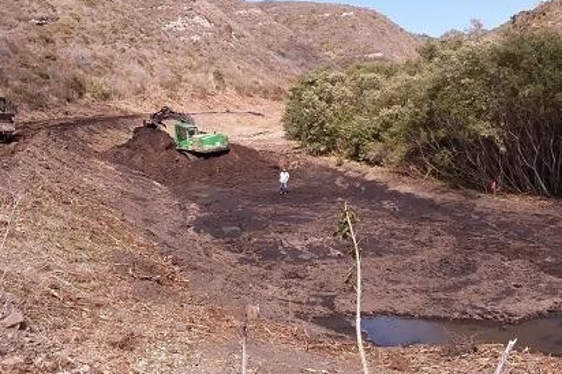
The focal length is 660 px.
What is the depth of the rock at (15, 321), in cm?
934.4
